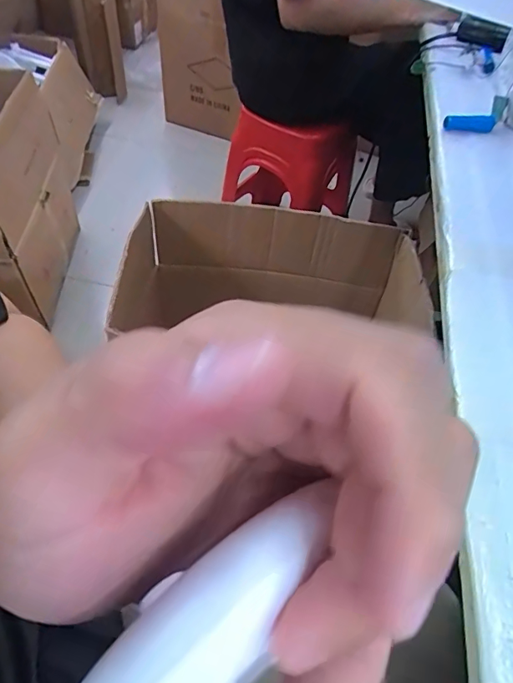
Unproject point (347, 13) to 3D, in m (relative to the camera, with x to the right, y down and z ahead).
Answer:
(0.192, -0.687, 0.971)

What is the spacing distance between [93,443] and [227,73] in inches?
82.14

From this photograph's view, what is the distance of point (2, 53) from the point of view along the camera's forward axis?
1959mm

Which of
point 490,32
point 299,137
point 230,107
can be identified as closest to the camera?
point 490,32

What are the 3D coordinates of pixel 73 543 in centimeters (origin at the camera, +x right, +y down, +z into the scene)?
(-3.4, 3.7, 8.5)

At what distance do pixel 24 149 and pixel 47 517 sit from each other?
1.42 m

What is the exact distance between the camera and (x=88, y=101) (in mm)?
2216

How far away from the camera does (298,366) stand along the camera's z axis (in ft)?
0.25

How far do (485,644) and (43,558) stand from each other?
276 millimetres

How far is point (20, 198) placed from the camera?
4.128 feet

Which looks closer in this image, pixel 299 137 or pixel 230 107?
pixel 299 137

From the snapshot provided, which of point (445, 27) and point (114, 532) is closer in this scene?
point (114, 532)

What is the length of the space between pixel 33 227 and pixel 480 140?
1158 mm

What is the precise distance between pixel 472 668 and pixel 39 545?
0.934 ft

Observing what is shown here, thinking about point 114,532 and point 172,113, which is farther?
point 172,113

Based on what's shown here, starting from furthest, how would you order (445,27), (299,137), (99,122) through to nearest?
1. (99,122)
2. (299,137)
3. (445,27)

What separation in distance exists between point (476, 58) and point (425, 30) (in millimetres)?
155

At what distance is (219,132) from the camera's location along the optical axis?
2242 millimetres

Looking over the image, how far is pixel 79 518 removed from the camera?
8.2 centimetres

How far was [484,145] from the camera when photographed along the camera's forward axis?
58.3 cm

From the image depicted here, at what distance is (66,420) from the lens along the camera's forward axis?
73 mm

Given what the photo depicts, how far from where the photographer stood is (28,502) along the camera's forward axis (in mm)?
79

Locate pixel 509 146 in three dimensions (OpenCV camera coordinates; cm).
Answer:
(31.8, -24.5, 58.3)
